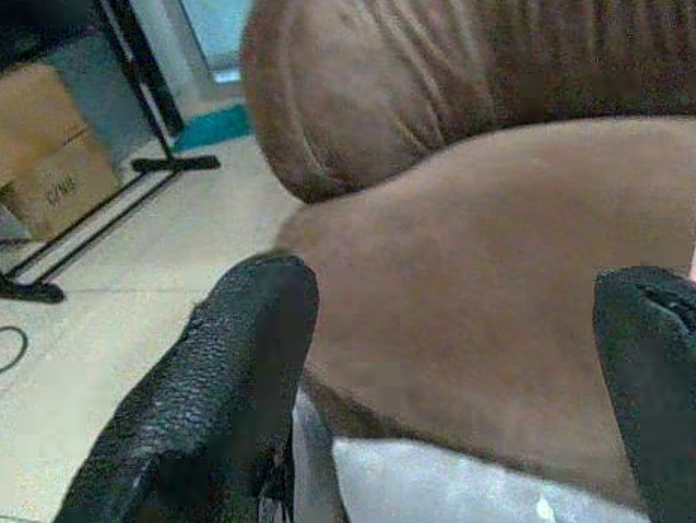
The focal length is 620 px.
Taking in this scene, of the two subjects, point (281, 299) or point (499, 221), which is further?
point (499, 221)

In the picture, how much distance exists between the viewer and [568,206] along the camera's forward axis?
0.583 meters

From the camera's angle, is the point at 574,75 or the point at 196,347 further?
the point at 574,75

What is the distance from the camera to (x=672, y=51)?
698 mm

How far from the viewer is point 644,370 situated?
81 mm

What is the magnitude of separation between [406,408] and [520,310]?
0.125 m

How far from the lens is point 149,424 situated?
0.206 ft

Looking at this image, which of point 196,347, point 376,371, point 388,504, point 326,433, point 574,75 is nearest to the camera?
point 196,347

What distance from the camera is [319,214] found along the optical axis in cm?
77.4

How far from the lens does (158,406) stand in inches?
2.54

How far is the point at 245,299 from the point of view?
81mm

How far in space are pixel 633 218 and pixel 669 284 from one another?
0.511 metres

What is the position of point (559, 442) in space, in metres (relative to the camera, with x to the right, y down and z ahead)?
(0.155, 0.133, 0.441)

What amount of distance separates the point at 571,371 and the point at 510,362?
0.048 m

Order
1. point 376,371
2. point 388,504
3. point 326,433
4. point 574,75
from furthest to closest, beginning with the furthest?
point 574,75, point 326,433, point 376,371, point 388,504

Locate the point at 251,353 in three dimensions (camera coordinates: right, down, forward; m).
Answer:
(-0.011, 0.011, 0.072)

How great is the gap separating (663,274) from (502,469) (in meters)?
0.400

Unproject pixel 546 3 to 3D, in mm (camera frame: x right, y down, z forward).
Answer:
(250, -326, 743)

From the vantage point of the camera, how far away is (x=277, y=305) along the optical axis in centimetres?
8.3

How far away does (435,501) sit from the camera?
433mm

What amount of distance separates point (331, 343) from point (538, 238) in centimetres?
21.6

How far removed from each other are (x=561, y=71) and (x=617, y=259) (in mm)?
367
